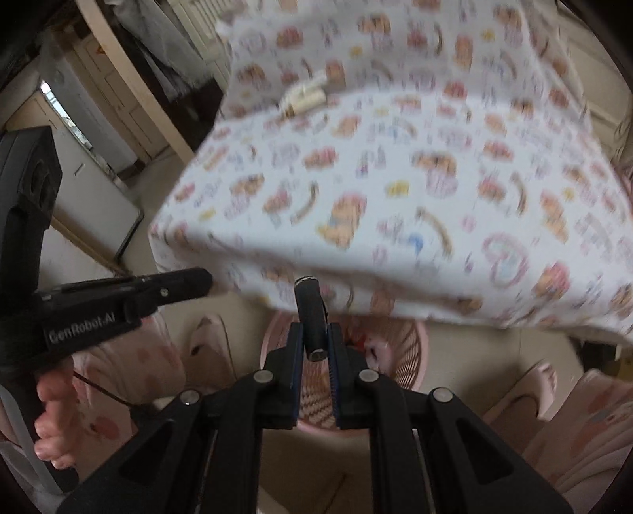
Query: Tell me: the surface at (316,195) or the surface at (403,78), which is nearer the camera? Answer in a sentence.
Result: Of the surface at (316,195) and the surface at (403,78), nearest the camera position is the surface at (316,195).
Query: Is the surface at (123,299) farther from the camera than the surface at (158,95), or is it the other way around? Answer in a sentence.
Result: Comparing how far the surface at (123,299) and the surface at (158,95) are from the camera, the farther is the surface at (158,95).
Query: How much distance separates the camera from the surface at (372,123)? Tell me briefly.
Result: The depth of the surface at (372,123) is 0.214 meters.
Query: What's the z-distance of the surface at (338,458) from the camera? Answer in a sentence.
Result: From where the picture was taken, the surface at (338,458) is about 0.407 meters away.
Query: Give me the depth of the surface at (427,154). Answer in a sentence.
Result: Measured from the camera, the surface at (427,154) is 0.171 meters away.
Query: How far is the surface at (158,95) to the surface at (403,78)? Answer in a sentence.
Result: The distance from the surface at (158,95) to the surface at (403,78) is 0.764 meters.
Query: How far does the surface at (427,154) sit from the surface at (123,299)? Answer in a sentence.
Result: A string stretched from the surface at (123,299) to the surface at (427,154) would measure 0.227 meters.
